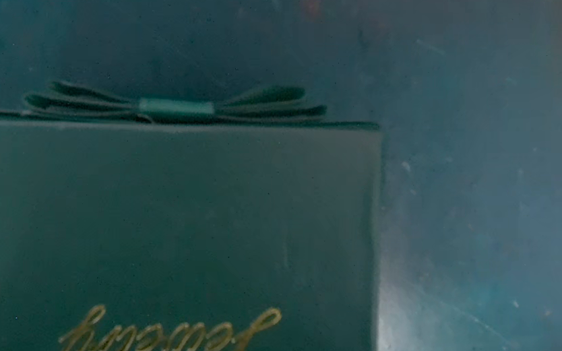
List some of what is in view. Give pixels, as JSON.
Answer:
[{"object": "bow", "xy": [174, 107]}]

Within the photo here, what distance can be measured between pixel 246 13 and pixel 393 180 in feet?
0.203

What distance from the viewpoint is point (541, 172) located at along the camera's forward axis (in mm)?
153

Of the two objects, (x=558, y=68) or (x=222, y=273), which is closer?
(x=222, y=273)

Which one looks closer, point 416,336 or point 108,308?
point 108,308

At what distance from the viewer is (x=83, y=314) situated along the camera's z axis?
0.079m

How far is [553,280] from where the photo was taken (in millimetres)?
158

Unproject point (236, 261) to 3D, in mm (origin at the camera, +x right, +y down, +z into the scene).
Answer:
(-9, 15, 87)

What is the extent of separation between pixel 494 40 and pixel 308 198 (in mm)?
83

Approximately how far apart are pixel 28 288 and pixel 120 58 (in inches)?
2.80

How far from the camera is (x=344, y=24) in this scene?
0.449 feet

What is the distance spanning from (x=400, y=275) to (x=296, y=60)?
0.067m

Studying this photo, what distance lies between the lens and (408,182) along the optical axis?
5.76 inches

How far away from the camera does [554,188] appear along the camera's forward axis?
155 millimetres

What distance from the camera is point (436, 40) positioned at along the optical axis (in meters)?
0.142

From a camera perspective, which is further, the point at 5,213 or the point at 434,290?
the point at 434,290

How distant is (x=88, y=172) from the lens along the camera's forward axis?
8.0cm

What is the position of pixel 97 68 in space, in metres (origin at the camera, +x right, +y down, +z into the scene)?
(-0.054, -0.030, 0.124)
